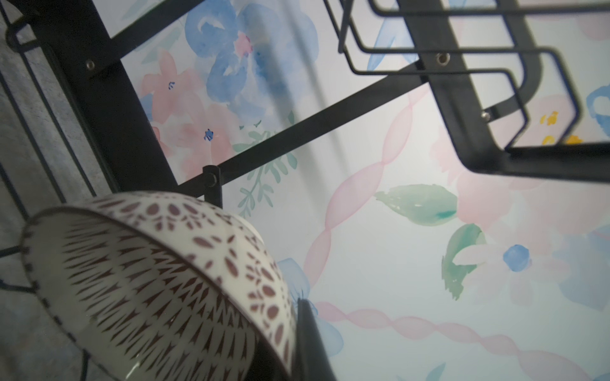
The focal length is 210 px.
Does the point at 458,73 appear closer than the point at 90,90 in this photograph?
Yes

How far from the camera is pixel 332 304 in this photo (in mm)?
275

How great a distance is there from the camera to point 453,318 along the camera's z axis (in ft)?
0.859

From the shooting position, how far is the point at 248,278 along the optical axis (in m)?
0.062

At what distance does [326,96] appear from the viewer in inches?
9.26

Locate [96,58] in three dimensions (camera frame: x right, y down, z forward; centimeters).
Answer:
(-12.8, -8.3, 14.1)

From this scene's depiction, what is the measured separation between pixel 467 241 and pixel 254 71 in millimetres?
304

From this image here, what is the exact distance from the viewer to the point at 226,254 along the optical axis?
0.203 ft

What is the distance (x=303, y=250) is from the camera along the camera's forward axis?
26.7cm

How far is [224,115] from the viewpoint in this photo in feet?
0.815

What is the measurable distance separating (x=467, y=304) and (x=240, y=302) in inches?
12.66

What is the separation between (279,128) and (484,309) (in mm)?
318

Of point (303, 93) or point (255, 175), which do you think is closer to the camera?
point (303, 93)

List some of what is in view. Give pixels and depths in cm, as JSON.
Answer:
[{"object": "white-black patterned bowl", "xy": [148, 280], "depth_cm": 12.1}]

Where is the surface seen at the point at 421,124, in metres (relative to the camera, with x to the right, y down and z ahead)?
(0.144, -0.068, 0.231)

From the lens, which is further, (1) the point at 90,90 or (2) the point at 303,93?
(2) the point at 303,93

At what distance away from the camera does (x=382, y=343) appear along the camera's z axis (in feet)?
0.908

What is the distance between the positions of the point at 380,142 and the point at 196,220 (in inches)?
8.82
